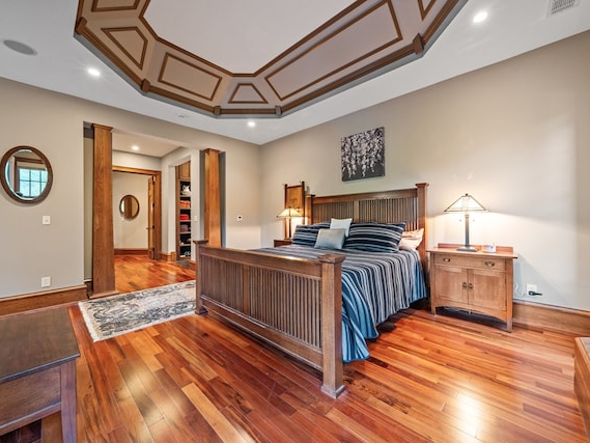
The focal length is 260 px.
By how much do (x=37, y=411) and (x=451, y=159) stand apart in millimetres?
3842

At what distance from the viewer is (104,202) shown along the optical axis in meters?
3.71

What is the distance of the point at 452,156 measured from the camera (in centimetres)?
299

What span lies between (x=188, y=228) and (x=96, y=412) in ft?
19.0

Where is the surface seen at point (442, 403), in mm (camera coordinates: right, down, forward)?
(871, 1070, 1483)

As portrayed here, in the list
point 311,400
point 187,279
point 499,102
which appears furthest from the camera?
point 187,279

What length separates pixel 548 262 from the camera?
7.94ft

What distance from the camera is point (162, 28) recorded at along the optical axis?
2380 mm

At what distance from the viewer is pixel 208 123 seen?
174 inches

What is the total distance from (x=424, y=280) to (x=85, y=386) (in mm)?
3341

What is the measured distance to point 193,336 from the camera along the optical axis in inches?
94.7

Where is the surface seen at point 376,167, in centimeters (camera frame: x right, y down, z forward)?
(118, -77, 364)

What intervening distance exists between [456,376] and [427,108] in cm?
293

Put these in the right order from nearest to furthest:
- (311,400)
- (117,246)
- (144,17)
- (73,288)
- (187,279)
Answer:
1. (311,400)
2. (144,17)
3. (73,288)
4. (187,279)
5. (117,246)

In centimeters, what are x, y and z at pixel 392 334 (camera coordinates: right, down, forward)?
(92, 107, 239)

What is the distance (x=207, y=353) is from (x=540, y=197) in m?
3.41

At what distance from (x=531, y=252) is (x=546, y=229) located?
0.85ft

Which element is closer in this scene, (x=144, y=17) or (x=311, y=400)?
(x=311, y=400)

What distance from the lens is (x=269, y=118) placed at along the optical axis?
4.16m

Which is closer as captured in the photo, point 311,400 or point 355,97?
point 311,400

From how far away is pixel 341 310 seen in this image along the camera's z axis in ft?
5.47

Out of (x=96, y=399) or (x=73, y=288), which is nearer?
(x=96, y=399)

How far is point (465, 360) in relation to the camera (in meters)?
1.92
